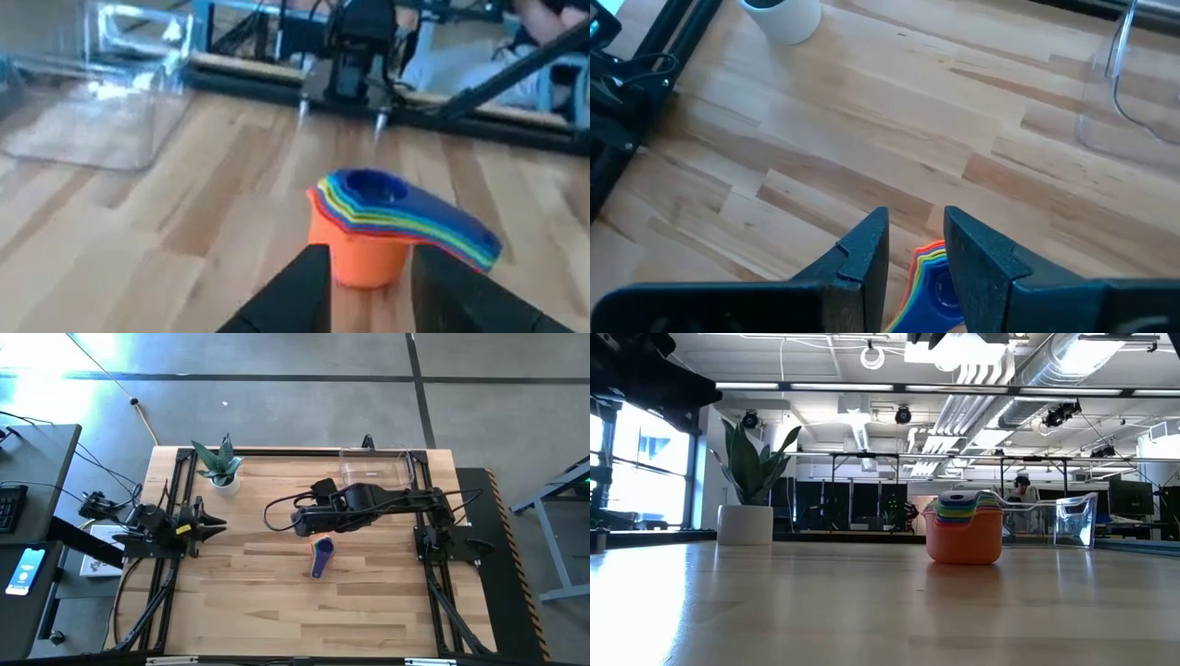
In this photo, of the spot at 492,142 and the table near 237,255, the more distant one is the spot at 492,142.
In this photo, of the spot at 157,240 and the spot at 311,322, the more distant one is the spot at 157,240.
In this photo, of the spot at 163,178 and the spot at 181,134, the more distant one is the spot at 181,134.
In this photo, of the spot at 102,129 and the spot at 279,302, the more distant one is the spot at 102,129.
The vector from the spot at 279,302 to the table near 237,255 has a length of 379 mm.
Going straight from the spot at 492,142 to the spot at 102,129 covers 504 mm.
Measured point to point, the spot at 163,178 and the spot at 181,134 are 110 mm apart.
